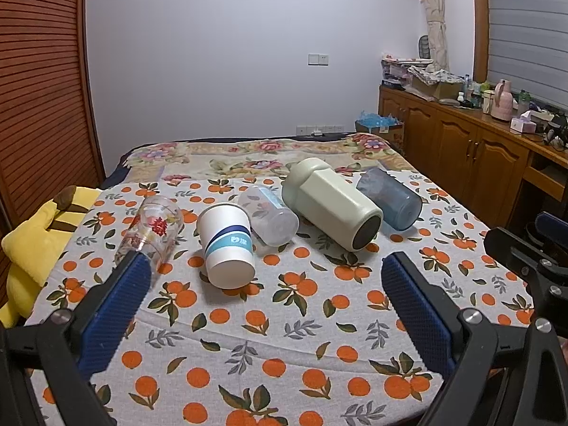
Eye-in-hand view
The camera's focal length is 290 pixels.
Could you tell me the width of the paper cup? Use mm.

53

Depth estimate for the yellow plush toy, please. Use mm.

429

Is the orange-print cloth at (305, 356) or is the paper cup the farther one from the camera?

paper cup

